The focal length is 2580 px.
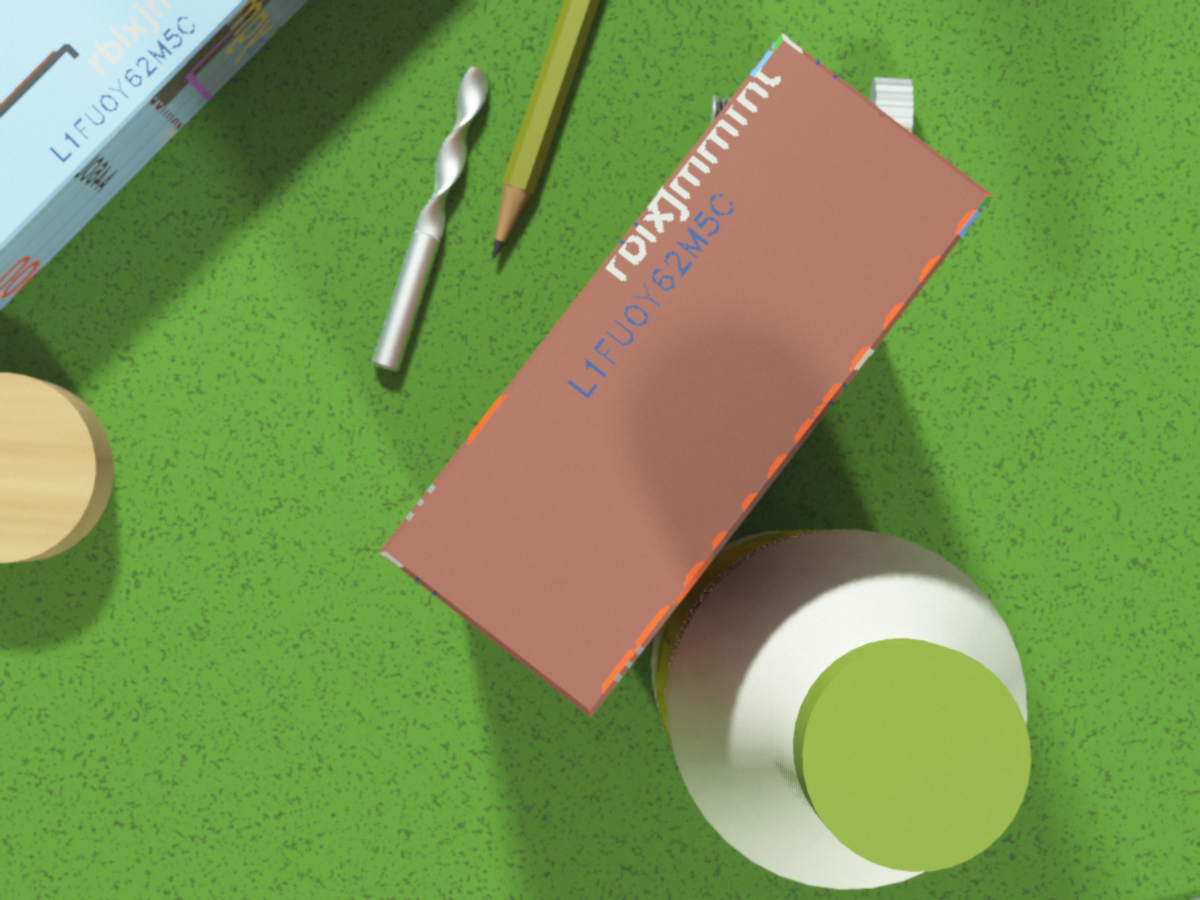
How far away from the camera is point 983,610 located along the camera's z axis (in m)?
0.425

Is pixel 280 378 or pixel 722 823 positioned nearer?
pixel 722 823

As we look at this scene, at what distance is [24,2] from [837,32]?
17.7cm

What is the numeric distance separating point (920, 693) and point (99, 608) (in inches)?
10.90

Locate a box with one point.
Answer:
[686, 375]

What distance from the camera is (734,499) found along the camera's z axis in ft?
1.276

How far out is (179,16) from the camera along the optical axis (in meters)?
0.533

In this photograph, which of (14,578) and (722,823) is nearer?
(722,823)

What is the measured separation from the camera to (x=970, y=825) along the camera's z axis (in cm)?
33.8

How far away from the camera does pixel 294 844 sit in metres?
0.568

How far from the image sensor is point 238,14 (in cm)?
53.7

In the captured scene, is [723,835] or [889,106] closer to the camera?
[723,835]

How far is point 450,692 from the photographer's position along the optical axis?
56.9 centimetres

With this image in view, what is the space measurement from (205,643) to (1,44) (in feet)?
0.448

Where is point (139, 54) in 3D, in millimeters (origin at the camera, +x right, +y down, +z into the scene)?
(-95, -82, 533)

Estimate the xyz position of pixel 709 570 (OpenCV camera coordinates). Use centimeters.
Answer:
(2.1, 2.3, 49.9)

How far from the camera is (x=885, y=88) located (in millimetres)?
557

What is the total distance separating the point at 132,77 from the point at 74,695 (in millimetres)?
137
